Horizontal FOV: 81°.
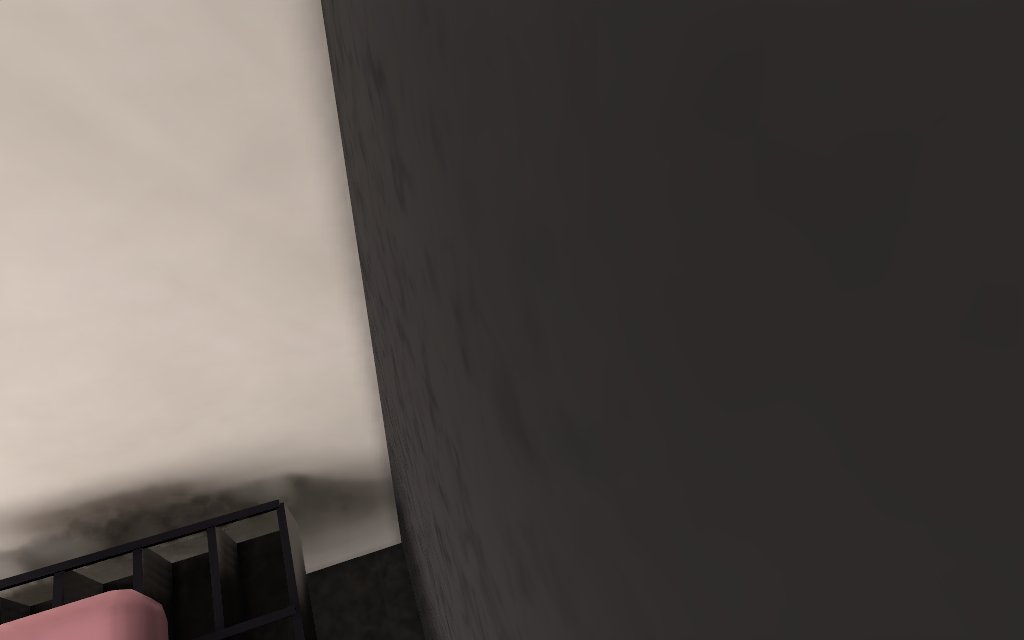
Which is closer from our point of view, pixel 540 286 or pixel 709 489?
pixel 709 489

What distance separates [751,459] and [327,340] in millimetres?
932

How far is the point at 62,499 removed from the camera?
1.08 metres

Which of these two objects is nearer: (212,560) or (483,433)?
(483,433)

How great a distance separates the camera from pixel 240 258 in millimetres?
752

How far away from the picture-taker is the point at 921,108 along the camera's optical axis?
5.2 cm

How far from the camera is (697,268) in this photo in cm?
8.9

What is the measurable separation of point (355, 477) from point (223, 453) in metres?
0.39

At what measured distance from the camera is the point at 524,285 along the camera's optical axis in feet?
0.55

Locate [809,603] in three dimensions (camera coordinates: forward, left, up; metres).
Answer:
(0.082, -0.040, -0.039)

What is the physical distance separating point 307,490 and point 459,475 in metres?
1.19

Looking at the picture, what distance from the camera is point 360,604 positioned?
6.466ft

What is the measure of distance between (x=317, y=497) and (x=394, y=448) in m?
0.54

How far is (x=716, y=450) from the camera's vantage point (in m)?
0.10

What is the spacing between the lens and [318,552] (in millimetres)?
1856

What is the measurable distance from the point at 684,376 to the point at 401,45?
0.21 metres

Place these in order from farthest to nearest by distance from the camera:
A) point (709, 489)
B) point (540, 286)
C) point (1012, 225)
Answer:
point (540, 286) > point (709, 489) > point (1012, 225)

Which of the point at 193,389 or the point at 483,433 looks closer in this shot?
the point at 483,433

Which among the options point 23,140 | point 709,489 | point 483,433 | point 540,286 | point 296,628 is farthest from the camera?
point 296,628

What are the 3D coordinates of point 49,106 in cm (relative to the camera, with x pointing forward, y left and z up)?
(52.8, 40.7, 18.8)

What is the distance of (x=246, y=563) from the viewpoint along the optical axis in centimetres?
133.4

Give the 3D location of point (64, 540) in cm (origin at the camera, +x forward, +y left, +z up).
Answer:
(121.0, 90.1, -44.4)

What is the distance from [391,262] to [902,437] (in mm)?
429
